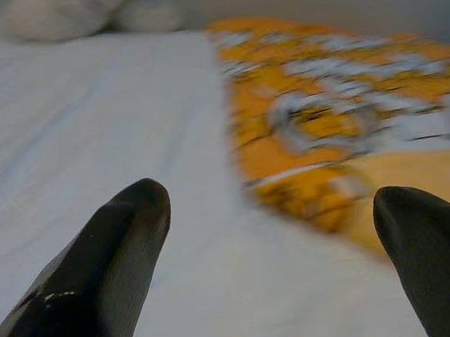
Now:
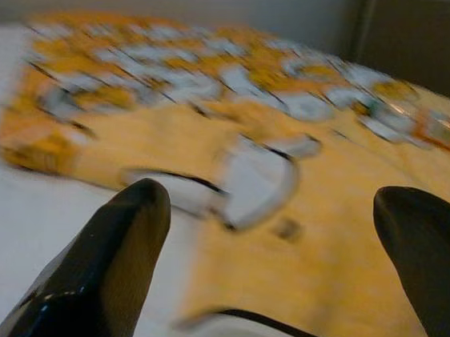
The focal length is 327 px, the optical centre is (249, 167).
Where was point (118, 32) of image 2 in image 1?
[294, 42]
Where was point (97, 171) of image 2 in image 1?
hidden
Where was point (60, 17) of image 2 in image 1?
[235, 26]
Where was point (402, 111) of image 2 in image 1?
out of view
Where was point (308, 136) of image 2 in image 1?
out of view
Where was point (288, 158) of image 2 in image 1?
out of view
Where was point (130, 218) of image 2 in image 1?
on the gripper
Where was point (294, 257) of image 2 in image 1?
out of view
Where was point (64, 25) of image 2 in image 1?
[241, 34]
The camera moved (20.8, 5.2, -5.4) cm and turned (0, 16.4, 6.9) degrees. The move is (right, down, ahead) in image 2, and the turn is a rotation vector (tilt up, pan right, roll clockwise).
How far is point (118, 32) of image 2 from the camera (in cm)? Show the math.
In image 1: (294, 42)
Lens distortion: small
Corrected for the turn = (294, 42) rotated by (0, -16.4, -6.9) degrees = (184, 42)
Shift in x = 184 - 118 = 66 px
Pixels from centre = 184 - 249 = -65 px
Depth = (focal length * move right - pixels from centre * move ahead) / shift = (327 * 20.8 - (-65) * (-5.4)) / 66 = (6801.6 - 351) / 66 = 6450.6 / 66 = 97.7 cm
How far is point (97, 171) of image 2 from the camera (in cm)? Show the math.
In image 1: hidden, so can't triangulate
Depth: about 35.7 cm
